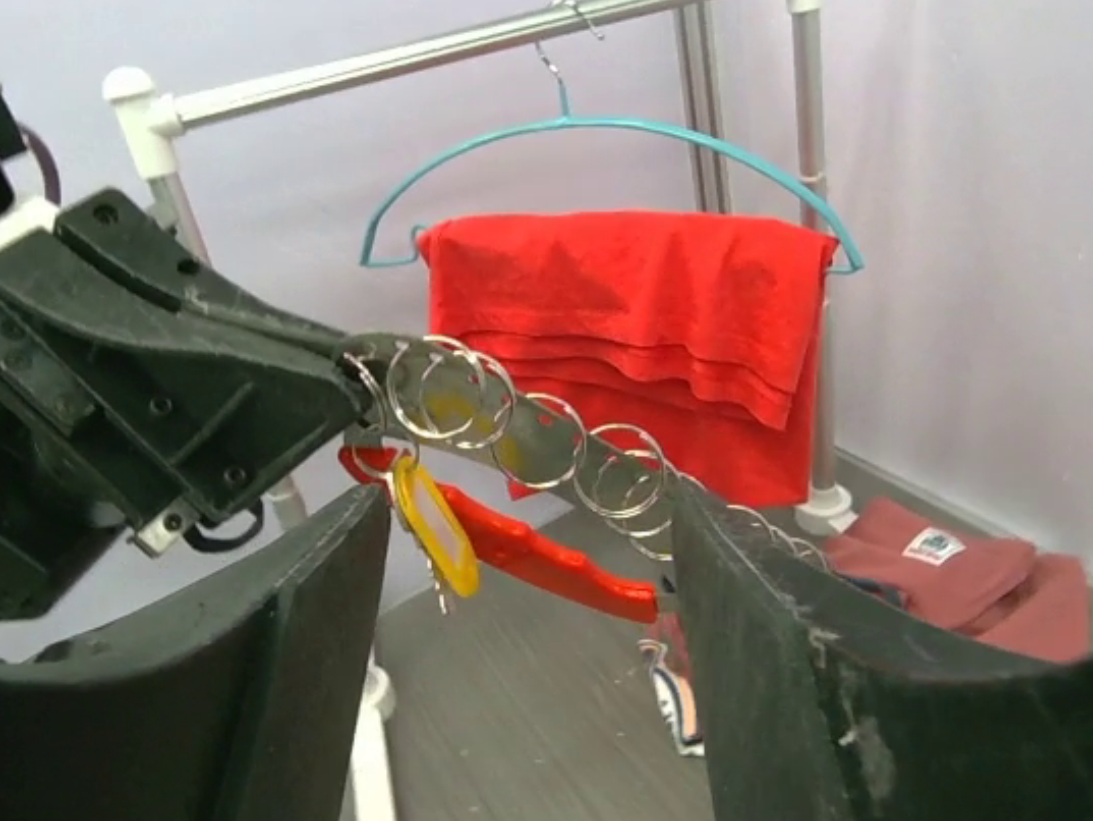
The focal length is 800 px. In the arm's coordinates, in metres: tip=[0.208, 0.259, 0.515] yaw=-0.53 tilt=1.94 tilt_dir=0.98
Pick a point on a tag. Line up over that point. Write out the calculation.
Tag: pixel (420, 502)
Going straight down, the gripper lands: below the picture
Error right in the picture ≈ -0.035 m
Error up in the picture ≈ 0.049 m
Picture right, in the arm's axes = (cos(yaw), sin(yaw)) = (cos(-0.53), sin(-0.53)) = (0.863, -0.506)
Picture up, in the arm's axes = (-sin(yaw), cos(yaw)) = (0.506, 0.863)
Move = error right × picture right + error up × picture up = -0.035 × (0.863, -0.506) + 0.049 × (0.506, 0.863) = (-0.005, 0.060) m
New position = tip + move = (0.208, 0.259) + (-0.005, 0.060) = (0.203, 0.319) m
Length of the move = √((-0.005)² + 0.060²) = 0.060 m
Lined up to begin with (within 0.02 m)? 0.060 ≥ 0.02, so no
